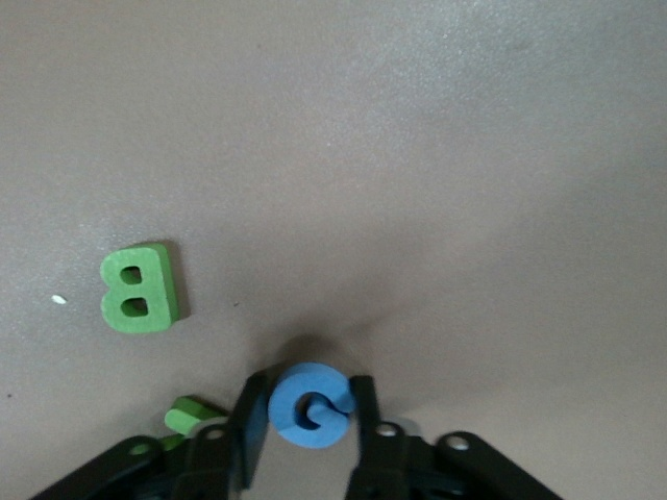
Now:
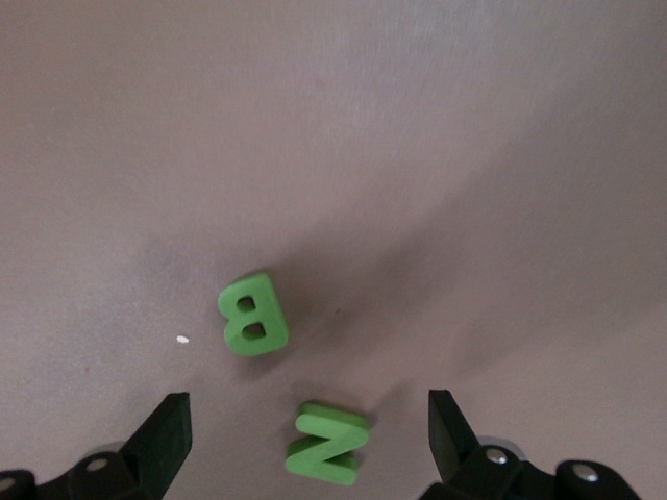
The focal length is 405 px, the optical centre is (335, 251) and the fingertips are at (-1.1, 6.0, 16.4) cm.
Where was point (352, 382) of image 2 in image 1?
[239, 385]
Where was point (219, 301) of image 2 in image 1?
[102, 265]
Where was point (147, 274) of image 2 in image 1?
[29, 219]
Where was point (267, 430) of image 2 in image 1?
[136, 419]
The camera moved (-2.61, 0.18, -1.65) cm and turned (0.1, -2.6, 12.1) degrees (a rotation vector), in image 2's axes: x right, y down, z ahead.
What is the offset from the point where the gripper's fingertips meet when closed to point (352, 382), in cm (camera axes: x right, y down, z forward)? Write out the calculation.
In image 1: (239, 385)
Lens distortion: small
Corrected for the turn = (239, 385) rotated by (-0.1, 2.6, -12.1) degrees = (288, 400)
Shift in x = 288 - 352 = -64 px
Pixels from centre = 288 - 335 = -47 px
Depth = (focal length * move right - pixels from centre * move ahead) / shift = (405 * (-2.61) - (-47) * (-1.65)) / (-64) = (-1057.05 - 77.55) / (-64) = -1134.6 / (-64) = 17.7 cm
Right of the camera = (x - centre x) * depth / focal length = (352 - 335) * 17.7 / 405 = 0.7 cm
Down from the camera = (y - centre y) * depth / focal length = (382 - 251) * 17.7 / 405 = 5.7 cm
From the fingertips = (right, down, depth) - fingertips = (0.7, 5.7, 17.7) - (-1.1, 6.0, 16.4) = (1.8, -0.3, 1.3) cm
Would the fingertips close on that exact spot? maybe
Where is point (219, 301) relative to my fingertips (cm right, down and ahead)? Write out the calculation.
In image 1: (102, 265)
Lens distortion: small
Corrected for the turn = (102, 265) rotated by (-0.1, 2.6, -12.1) degrees = (134, 311)
Shift in x = 134 - 219 = -85 px
Pixels from centre = 134 - 335 = -201 px
Depth = (focal length * move right - pixels from centre * move ahead) / shift = (405 * (-2.61) - (-201) * (-1.65)) / (-85) = (-1057.05 - 331.65) / (-85) = -1388.7 / (-85) = 16.3 cm
Right of the camera = (x - centre x) * depth / focal length = (219 - 335) * 16.3 / 405 = -4.7 cm
Down from the camera = (y - centre y) * depth / focal length = (301 - 251) * 16.3 / 405 = 2.0 cm
From the fingertips = (right, down, depth) - fingertips = (-4.7, 2.0, 16.3) - (-1.1, 6.0, 16.4) = (-3.6, -4.0, -0.1) cm
Would the fingertips close on that exact spot? no
